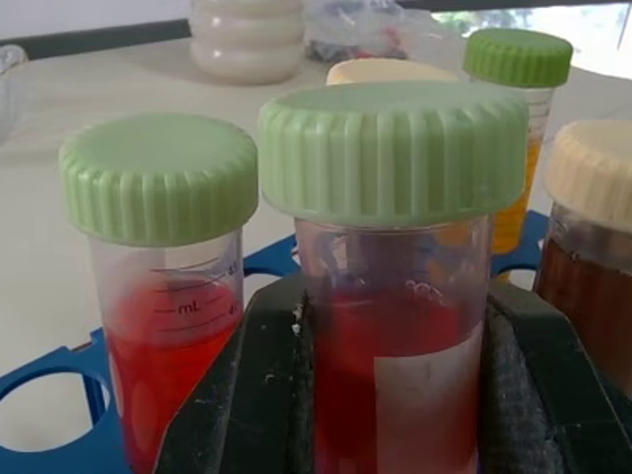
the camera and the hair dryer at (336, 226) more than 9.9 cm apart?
I don't see the hair dryer anywhere in the frame.
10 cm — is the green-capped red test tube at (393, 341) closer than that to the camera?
Yep
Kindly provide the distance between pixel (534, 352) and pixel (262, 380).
3.2 cm
